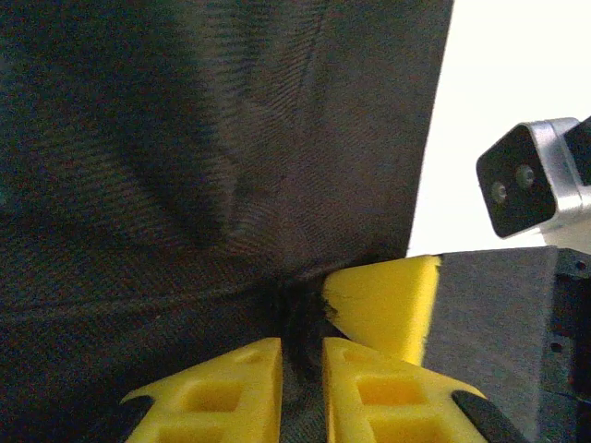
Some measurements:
Measured from the camera, pixel (536, 289) is 10.1 cm away.
The camera sees pixel (575, 121) at a depth of 13.7 cm.
Of pixel (474, 17) and pixel (465, 369), the one farther from the camera is pixel (474, 17).
From the viewpoint of this photo, pixel (462, 120) is 30.0 cm away.
Pixel (262, 428) sits 6.0 cm from the camera.
From the viewpoint of this photo, pixel (525, 200) is 14.8 cm away.
